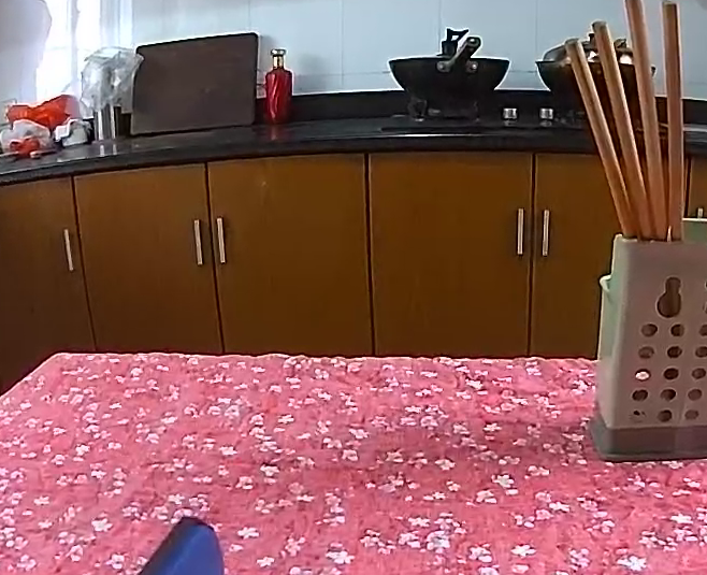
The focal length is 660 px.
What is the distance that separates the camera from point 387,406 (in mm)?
475

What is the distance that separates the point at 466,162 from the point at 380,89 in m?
0.645

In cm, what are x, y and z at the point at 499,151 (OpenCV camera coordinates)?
(32.2, -31.3, 145.5)

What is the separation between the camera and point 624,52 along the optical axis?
1546 millimetres

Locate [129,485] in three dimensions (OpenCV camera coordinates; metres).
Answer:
(-0.146, 0.119, 0.388)

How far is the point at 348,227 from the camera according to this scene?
1543 millimetres

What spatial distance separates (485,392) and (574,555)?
0.194 meters

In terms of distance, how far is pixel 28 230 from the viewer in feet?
5.380

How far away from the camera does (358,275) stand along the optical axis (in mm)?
1574

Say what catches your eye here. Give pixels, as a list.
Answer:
- chopsticks (646, 123)

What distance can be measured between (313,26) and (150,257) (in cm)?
89.2

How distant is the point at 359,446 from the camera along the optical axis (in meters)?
0.426

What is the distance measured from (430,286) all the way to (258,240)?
0.426 meters

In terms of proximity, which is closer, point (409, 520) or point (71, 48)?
point (409, 520)

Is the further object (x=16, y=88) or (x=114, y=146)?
(x=16, y=88)

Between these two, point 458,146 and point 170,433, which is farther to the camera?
point 458,146

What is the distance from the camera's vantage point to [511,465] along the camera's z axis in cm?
38.7

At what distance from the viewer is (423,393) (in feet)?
1.612
